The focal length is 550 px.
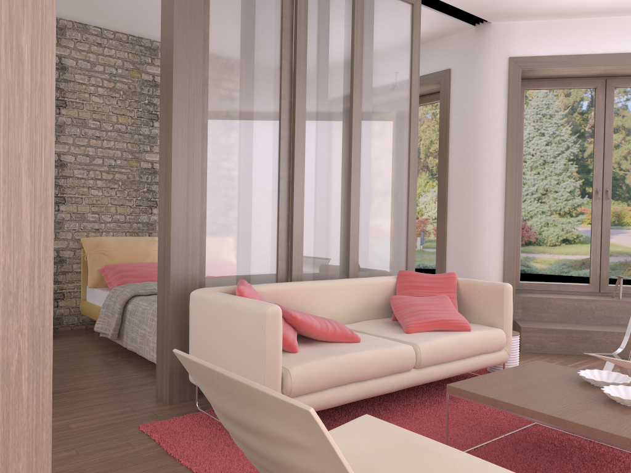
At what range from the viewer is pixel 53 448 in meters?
2.77

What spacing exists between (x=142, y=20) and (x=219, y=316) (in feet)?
12.9

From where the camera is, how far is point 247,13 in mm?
3866

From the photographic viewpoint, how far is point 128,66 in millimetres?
6083

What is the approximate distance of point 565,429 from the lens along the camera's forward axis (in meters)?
2.21

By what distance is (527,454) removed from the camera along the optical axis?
2.75 meters

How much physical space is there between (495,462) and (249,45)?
3059mm

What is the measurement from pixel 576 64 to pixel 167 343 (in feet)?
15.2

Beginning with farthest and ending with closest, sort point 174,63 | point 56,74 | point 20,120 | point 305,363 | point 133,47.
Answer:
point 133,47 → point 56,74 → point 174,63 → point 305,363 → point 20,120

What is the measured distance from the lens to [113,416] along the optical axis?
10.6 feet

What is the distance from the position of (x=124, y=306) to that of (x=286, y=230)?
1677mm

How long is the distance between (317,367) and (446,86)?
410 centimetres

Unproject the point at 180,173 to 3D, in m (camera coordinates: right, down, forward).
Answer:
(-0.85, -0.40, 3.46)

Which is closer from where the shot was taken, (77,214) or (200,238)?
(200,238)

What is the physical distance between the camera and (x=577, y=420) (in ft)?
7.23

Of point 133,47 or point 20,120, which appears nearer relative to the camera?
point 20,120

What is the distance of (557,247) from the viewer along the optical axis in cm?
579

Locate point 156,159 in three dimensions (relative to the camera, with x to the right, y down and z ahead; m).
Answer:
(-1.84, -0.89, 6.31)

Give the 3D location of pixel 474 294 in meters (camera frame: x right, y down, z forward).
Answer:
(1.22, 0.44, 4.21)

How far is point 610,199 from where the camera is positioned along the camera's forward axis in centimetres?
567

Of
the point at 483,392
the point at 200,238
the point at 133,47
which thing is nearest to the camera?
the point at 483,392

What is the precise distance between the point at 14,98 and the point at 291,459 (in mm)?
1109

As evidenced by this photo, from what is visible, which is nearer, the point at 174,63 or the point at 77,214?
the point at 174,63
